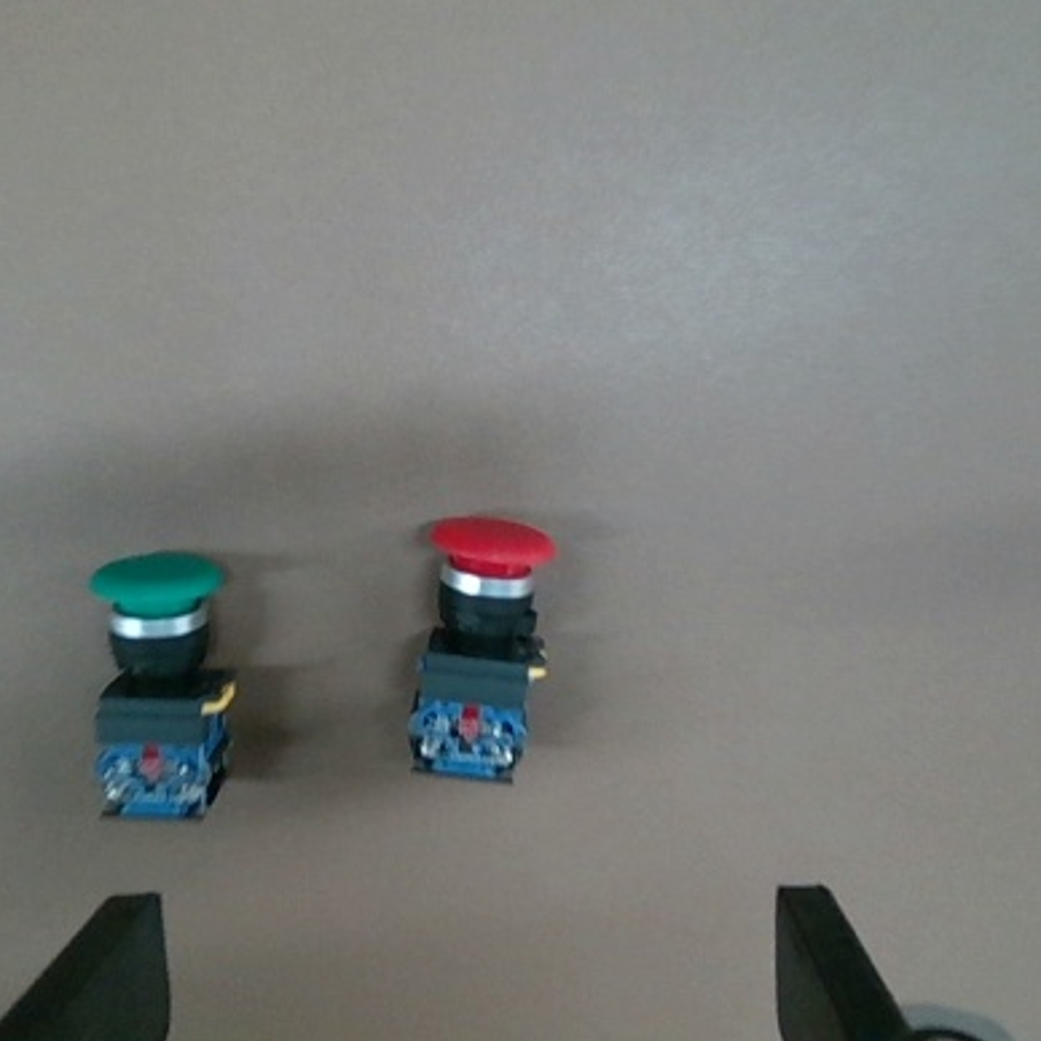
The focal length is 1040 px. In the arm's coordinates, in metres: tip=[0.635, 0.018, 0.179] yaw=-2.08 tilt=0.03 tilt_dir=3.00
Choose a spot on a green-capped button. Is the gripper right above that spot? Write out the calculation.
Green-capped button: at (148, 586)
Going straight down, the gripper lands at: (494, 650)
Error right in the picture ≈ -0.102 m
Error up in the picture ≈ 0.023 m
Picture right, in the arm's axes = (cos(yaw), sin(yaw)) = (cos(-2.08), sin(-2.08)) = (-0.487, -0.873)
Picture up, in the arm's axes = (-sin(yaw), cos(yaw)) = (0.873, -0.487)
Move = error right × picture right + error up × picture up = -0.102 × (-0.487, -0.873) + 0.023 × (0.873, -0.487) = (0.070, 0.078) m
New position = tip + move = (0.635, 0.018) + (0.070, 0.078) = (0.705, 0.096) m
Length of the move = √(0.070² + 0.078²) = 0.105 m
Lined up (within 0.02 m)? 0.105 ≥ 0.02, so no
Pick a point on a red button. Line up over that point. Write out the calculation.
Red button: at (484, 545)
Going straight down, the gripper lands at: (494, 650)
Error right in the picture ≈ -0.002 m
Error up in the picture ≈ 0.033 m
Picture right, in the arm's axes = (cos(yaw), sin(yaw)) = (cos(-2.08), sin(-2.08)) = (-0.487, -0.873)
Picture up, in the arm's axes = (-sin(yaw), cos(yaw)) = (0.873, -0.487)
Move = error right × picture right + error up × picture up = -0.002 × (-0.487, -0.873) + 0.033 × (0.873, -0.487) = (0.030, -0.014) m
New position = tip + move = (0.635, 0.018) + (0.030, -0.014) = (0.665, 0.004) m
Length of the move = √(0.030² + (-0.014)²) = 0.033 m
Lined up before moving (within 0.02 m)? 0.033 ≥ 0.02, so no
